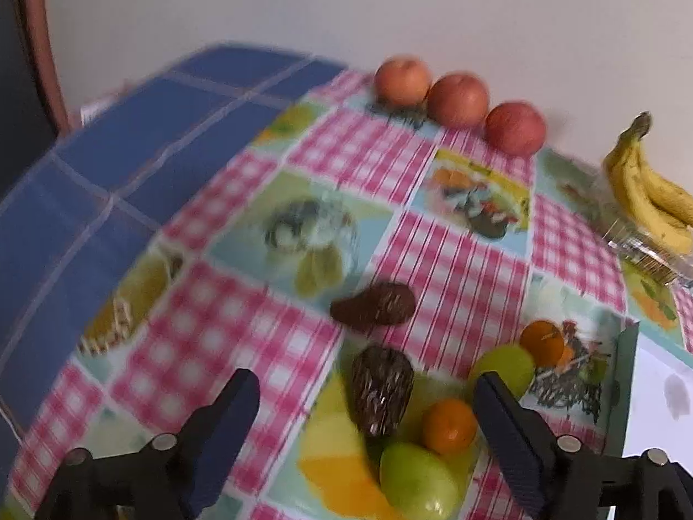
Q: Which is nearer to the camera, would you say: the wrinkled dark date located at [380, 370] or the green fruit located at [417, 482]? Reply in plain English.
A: That would be the green fruit.
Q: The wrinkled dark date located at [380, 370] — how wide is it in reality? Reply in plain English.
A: About 3 centimetres across.
